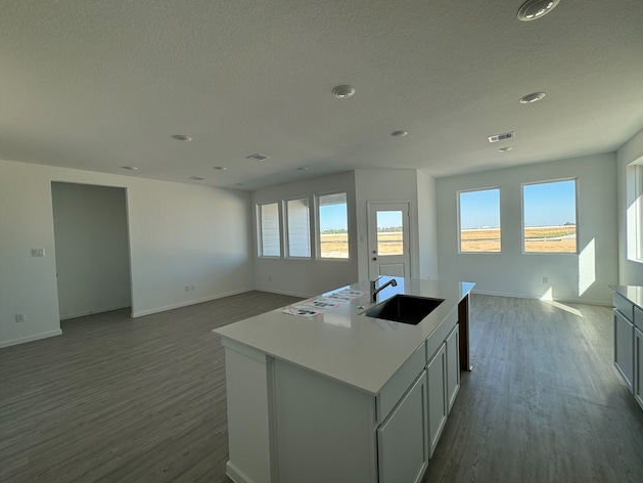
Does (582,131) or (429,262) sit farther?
(429,262)

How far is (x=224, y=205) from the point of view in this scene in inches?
263

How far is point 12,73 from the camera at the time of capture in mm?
1878

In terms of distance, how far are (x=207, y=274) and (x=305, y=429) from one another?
5.70 m

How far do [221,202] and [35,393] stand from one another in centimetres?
472

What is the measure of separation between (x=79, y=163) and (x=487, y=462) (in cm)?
594

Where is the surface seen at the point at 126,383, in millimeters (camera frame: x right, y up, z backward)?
(-1977, -1432, -2699)

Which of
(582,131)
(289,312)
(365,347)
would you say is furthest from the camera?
(582,131)

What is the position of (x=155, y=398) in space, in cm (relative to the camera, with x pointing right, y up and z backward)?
(-150, -142, -242)

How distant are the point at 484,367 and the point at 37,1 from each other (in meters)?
4.29

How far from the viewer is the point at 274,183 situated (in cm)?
633

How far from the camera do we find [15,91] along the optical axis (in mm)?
2107

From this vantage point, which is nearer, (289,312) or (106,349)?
(289,312)

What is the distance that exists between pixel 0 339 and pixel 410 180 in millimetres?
6958

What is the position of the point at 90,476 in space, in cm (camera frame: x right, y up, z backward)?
(-143, -145, -165)

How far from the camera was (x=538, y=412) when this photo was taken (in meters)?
2.08

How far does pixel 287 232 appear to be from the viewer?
6.59 m

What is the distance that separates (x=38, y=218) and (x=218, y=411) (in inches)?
173

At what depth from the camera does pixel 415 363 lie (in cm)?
136

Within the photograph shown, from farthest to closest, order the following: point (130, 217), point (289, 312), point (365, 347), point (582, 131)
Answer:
point (130, 217) → point (582, 131) → point (289, 312) → point (365, 347)

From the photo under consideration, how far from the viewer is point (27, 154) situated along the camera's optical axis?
11.8 feet

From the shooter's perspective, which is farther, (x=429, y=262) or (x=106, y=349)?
(x=429, y=262)

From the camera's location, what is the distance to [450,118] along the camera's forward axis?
2.86m
